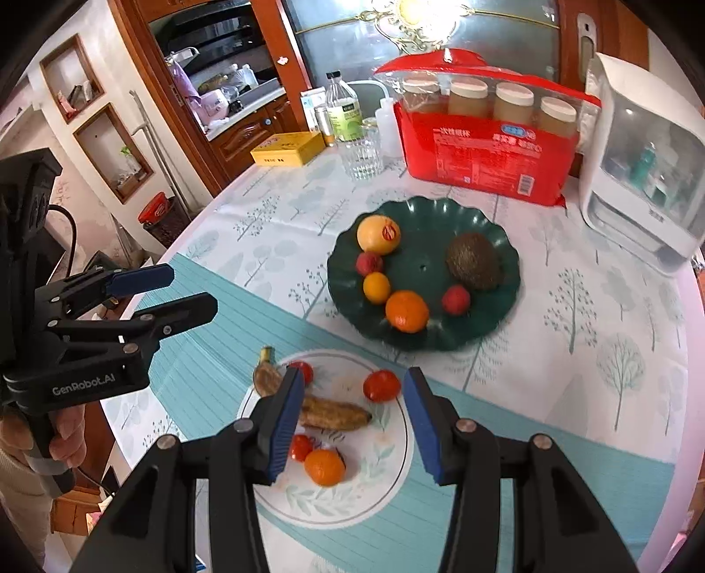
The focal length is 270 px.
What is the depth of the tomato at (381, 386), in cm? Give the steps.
Actual size: about 3.2 cm
Opposite edges: (376, 371), (386, 402)
Apparent size = sqrt((386 - 376)^2 + (402 - 371)^2) = 33 px
Depth = focal length * actual size / apparent size = 270 * 3.2 / 33 = 26.2 cm
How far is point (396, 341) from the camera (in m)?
0.273
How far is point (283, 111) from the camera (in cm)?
139.6
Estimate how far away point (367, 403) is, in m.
0.267
